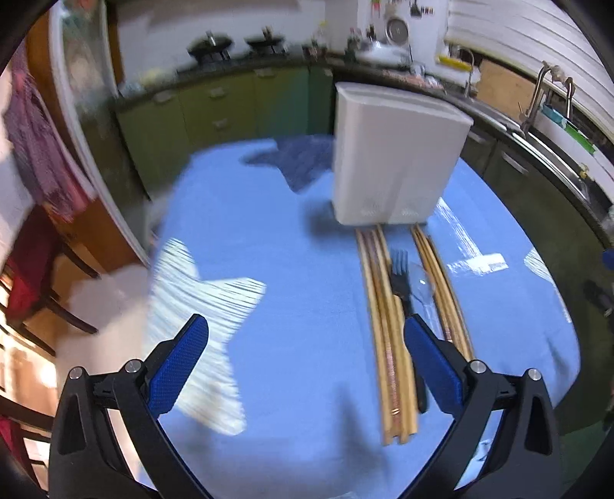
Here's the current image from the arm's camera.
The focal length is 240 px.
### Pixel [368, 284] closer than pixel [302, 125]? Answer yes or no.
yes

### The black fork at [403, 284] closer than pixel [300, 150]? Answer yes or no.
yes

### Pixel [481, 241] closer than the white utensil holder at [392, 161]? Answer yes or no.
no

### The table at [292, 269] closer than pixel [129, 371]? Answer yes or no.
no

### between pixel [301, 200] and pixel [462, 308] which is further from camera
Pixel [301, 200] is the farther one.

### Measure the straight-line distance from the table at [292, 269] to the black fork at [403, 284]. [cm]
About 11.8cm, straight-line.

